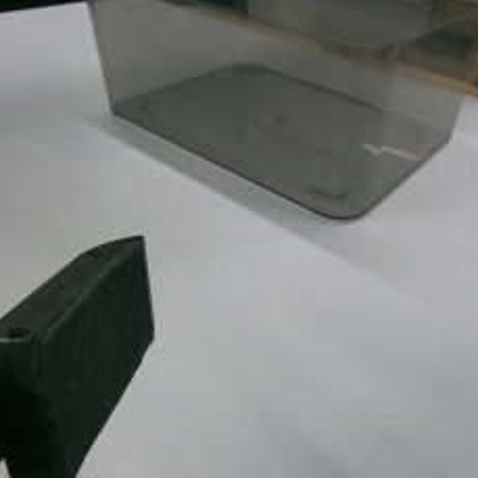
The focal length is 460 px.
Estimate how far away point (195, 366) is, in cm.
17.6
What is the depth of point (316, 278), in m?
0.219
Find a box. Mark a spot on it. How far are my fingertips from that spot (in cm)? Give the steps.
Where the fingertips would meet: at (341, 253), depth ≈ 11.2 cm
Box: at (299, 76), depth ≈ 22.1 cm
Ahead = object depth − fingertip depth = 22.1 − 11.2 = 10.9 cm
Right of the fingertips ≈ -1.2 cm
Down from the fingertips ≈ -8.0 cm
Distance = √(ahead² + right² + down²) = √(10.9² + (-1.2)² + (-8.0)²) = 13.6 cm
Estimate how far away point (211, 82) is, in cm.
25.8
